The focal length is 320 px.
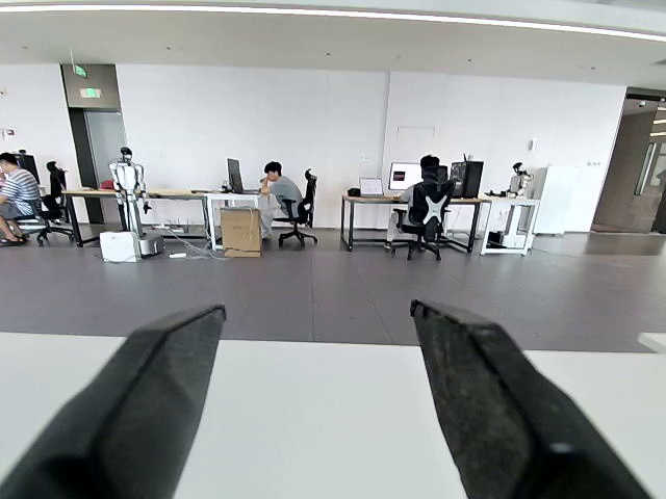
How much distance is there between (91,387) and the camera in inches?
2.22

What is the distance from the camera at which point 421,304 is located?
0.314 feet

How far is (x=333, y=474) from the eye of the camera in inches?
9.41

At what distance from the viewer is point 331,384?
328 millimetres

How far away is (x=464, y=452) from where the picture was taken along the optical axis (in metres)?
0.070

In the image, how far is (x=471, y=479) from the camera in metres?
0.068

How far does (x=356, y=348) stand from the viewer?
387 millimetres
